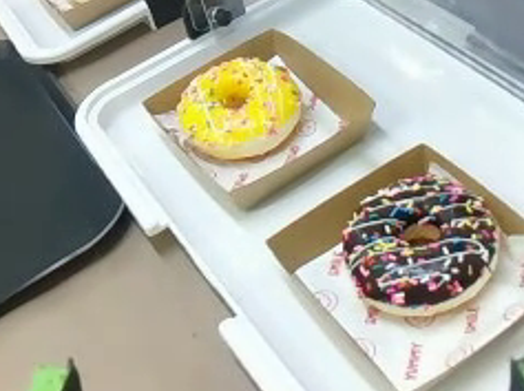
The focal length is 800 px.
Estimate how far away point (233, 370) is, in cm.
46.9
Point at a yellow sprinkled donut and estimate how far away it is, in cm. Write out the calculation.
Position in the image: (242, 109)
Opposite edges: (182, 129), (299, 90)
Apparent size = √((299 − 182)² + (129 − 90)²) = 123 px
Actual size ≈ 9.2 cm
Depth = focal length × actual size ÷ apparent size = 800 × 9.2 ÷ 123 = 59.8 cm
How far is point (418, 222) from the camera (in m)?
0.466
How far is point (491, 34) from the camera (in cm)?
35.2
